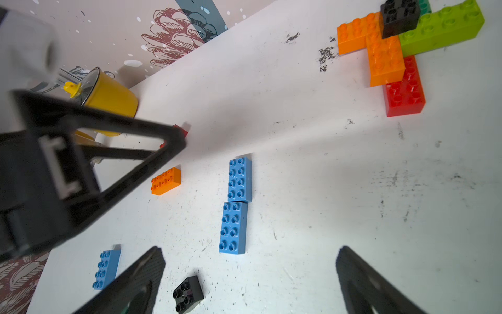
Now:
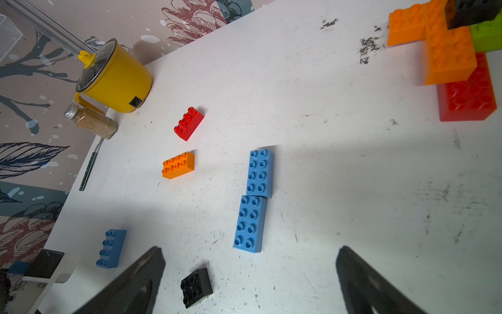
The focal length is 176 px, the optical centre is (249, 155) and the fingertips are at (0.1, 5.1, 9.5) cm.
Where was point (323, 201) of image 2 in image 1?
[296, 199]
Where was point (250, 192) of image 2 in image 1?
[231, 198]
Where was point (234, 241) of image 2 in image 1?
[219, 246]
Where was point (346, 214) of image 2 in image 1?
[315, 208]
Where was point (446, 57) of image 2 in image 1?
[382, 62]
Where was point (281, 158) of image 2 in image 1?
[258, 164]
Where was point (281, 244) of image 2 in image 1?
[262, 243]
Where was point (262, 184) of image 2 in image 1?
[240, 189]
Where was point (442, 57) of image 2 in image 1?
[379, 63]
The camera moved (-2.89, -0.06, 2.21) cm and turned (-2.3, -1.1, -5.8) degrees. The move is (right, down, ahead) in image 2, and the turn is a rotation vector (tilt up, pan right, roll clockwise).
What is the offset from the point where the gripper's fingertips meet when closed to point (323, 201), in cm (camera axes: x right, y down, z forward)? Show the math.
Match in image 1: (296, 199)
Lens distortion: small
With the camera's turn undone = (296, 199) rotated by (2.3, 1.1, 5.8) degrees = (295, 196)
Disparity in x = 295 - 323 = -28 px
Pixels from centre = 295 - 249 = 46 px
Depth = (focal length * move right - pixels from centre * move ahead) / disparity = (176 * (-2.89) - 46 * 2.21) / (-28) = (-508.64 - 101.66) / (-28) = -610.3 / (-28) = 21.8 cm
Right of the camera ≈ 9.2 cm
Down from the camera ≈ 5.4 cm
Offset = (right, down, depth) - fingertips = (9.2, 5.4, 21.8) - (0.1, 5.1, 9.5) = (9.1, 0.3, 12.3) cm
Between the fingers? no
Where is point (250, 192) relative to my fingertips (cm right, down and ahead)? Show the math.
Match in image 1: (231, 198)
Lens distortion: small
With the camera's turn undone = (231, 198) rotated by (2.3, 1.1, 5.8) degrees = (231, 189)
Disparity in x = 231 - 250 = -19 px
Pixels from centre = 231 - 249 = -18 px
Depth = (focal length * move right - pixels from centre * move ahead) / disparity = (176 * (-2.89) - (-18) * 2.21) / (-19) = (-508.64 - (-39.78)) / (-19) = -468.86 / (-19) = 24.7 cm
Right of the camera ≈ 0.2 cm
Down from the camera ≈ 4.9 cm
Offset = (right, down, depth) - fingertips = (0.2, 4.9, 24.7) - (0.1, 5.1, 9.5) = (0.1, -0.2, 15.2) cm
Between the fingers? no
